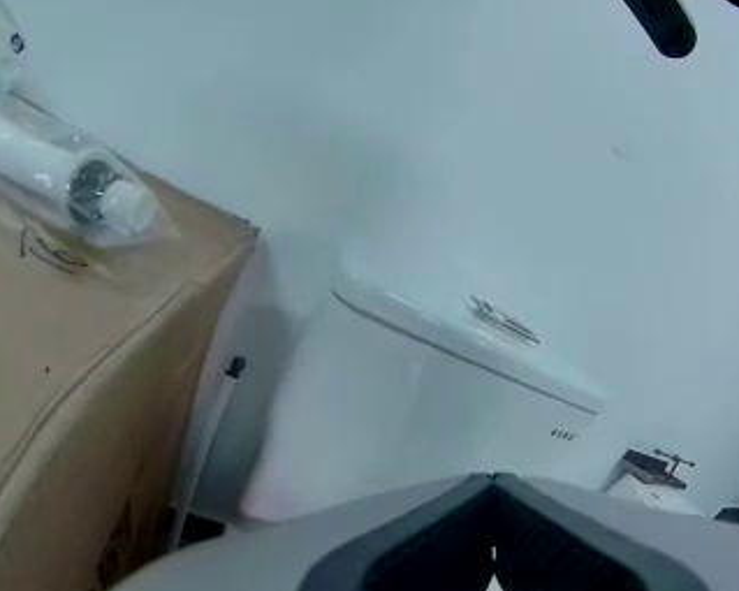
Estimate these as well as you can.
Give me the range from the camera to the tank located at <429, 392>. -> 31.5 centimeters.
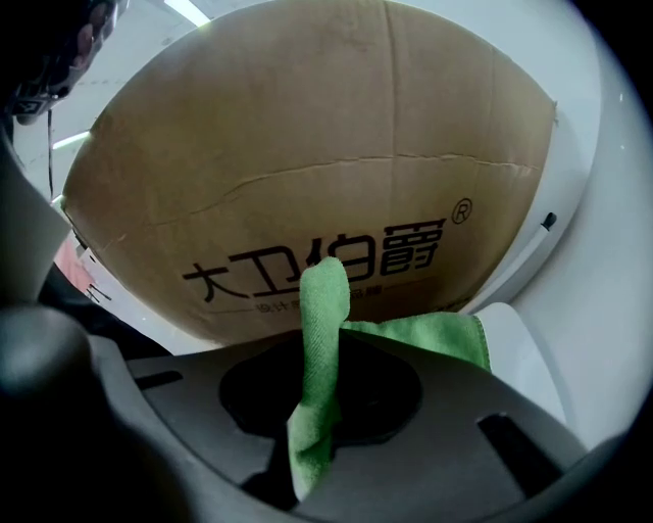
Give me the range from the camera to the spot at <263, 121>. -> 8.0 centimeters.
